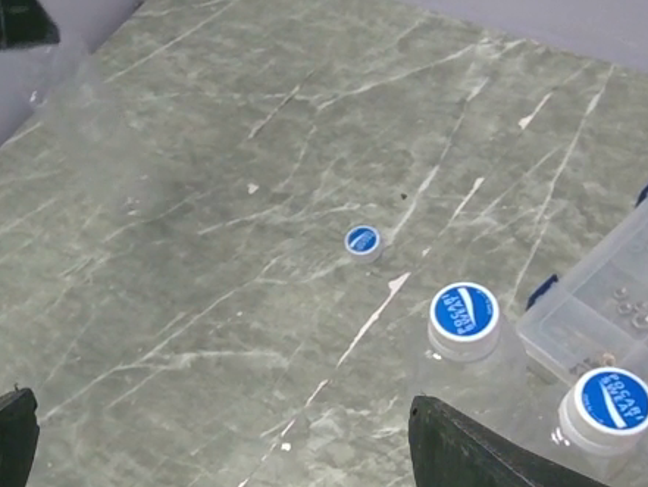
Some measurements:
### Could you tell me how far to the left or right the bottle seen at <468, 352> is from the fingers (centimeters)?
Right 10.5 cm.

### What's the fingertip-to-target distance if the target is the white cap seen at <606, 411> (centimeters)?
Approx. 18.0 cm.

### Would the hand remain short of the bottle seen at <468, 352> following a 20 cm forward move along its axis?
No.

